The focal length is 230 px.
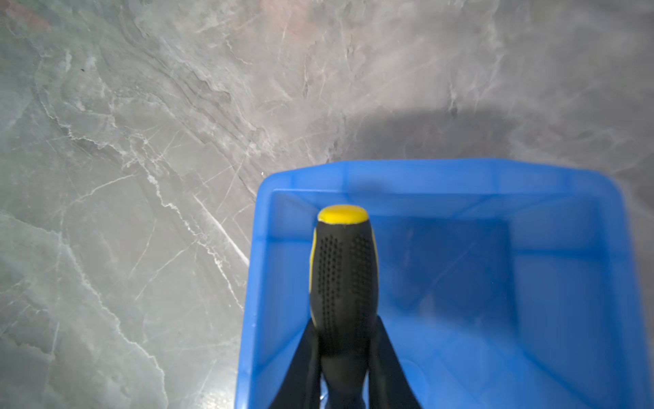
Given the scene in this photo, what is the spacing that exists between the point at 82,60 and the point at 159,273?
0.22 meters

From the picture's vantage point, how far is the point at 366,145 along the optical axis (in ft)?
0.52

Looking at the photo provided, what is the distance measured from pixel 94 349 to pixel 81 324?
2.2 cm

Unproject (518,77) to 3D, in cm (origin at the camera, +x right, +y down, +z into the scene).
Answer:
(11.8, -7.4, 15.0)

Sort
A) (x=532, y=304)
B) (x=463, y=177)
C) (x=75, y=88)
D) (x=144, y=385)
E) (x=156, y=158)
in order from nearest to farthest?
(x=463, y=177), (x=532, y=304), (x=144, y=385), (x=156, y=158), (x=75, y=88)

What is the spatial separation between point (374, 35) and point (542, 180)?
5.93 inches

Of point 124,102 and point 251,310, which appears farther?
point 124,102

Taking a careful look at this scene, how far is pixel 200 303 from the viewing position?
0.523 feet

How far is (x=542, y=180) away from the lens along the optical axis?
0.08 m

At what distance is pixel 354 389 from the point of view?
78mm

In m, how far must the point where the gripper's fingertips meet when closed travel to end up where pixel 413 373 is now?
0.07

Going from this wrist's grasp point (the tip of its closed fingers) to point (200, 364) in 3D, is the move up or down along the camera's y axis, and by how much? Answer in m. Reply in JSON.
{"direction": "down", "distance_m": 0.053}

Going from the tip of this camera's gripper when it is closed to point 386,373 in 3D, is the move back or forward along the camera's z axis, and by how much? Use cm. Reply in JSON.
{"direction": "back", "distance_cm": 3.0}

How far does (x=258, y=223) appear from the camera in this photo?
9.6cm

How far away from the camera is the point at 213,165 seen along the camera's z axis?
179mm

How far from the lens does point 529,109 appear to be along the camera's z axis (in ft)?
0.48

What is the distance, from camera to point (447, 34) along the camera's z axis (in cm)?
16.5

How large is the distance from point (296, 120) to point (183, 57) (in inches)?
5.10

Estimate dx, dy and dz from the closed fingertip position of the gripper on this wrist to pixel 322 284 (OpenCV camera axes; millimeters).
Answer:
(-4, -23, -18)

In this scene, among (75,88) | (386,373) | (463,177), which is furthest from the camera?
(75,88)

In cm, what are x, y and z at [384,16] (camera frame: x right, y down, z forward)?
(3.6, -13.0, 17.7)

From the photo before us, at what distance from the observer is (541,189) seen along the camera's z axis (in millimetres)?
82

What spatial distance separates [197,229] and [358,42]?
0.18 meters

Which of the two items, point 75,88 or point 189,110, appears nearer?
point 189,110

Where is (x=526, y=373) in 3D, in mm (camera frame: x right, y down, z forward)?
(92, 81, 112)

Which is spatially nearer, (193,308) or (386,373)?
(386,373)

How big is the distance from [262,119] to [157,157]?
9.5 centimetres
